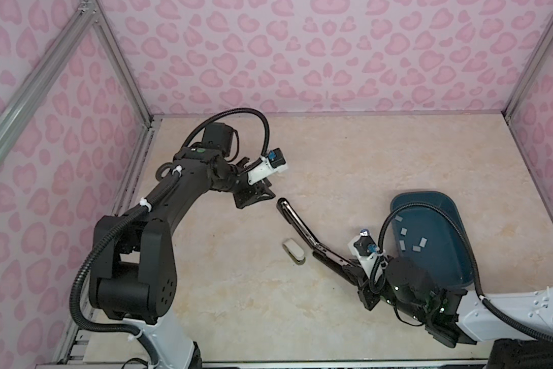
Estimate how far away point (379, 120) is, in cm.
122.7
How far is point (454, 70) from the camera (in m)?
1.147
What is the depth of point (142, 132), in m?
1.260
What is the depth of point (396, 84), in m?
1.184
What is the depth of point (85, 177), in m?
0.961
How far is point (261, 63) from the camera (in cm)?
112.2
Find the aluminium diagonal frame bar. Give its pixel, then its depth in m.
(58, 51), 0.815 m
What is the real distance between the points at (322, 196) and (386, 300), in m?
0.365
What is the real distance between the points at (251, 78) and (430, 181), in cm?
61.1
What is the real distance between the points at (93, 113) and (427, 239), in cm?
92.2
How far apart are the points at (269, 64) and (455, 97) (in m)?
0.604
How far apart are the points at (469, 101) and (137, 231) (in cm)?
108.1
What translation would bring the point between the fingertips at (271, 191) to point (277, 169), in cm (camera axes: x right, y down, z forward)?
2.1, -5.7, -9.3
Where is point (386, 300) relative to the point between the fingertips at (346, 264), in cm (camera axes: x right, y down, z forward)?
6.6, 3.4, -11.5
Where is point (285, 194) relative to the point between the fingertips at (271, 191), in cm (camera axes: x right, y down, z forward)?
2.3, 2.4, 14.1
